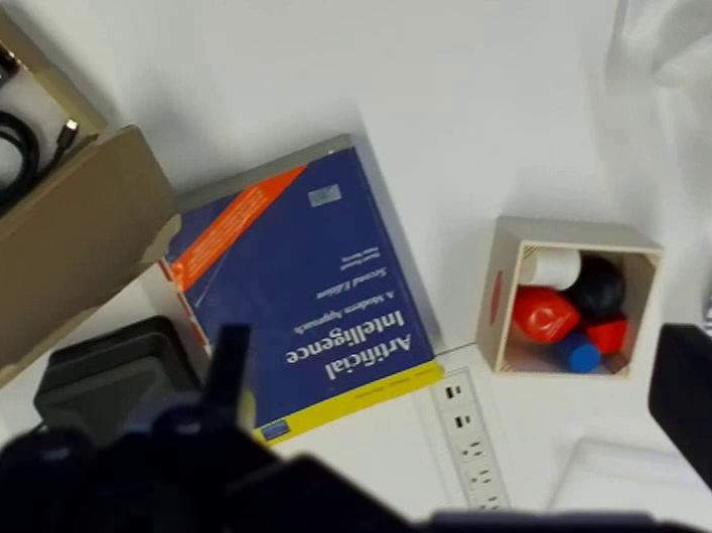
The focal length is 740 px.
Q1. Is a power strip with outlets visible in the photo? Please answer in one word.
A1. Yes

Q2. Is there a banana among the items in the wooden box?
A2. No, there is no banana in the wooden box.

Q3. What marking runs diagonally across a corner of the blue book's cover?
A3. An orange-red stripe with text

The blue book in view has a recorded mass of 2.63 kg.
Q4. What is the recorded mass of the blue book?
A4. The recorded mass of the blue book is 2.63 kg.

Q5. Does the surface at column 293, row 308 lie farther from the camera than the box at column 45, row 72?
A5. yes

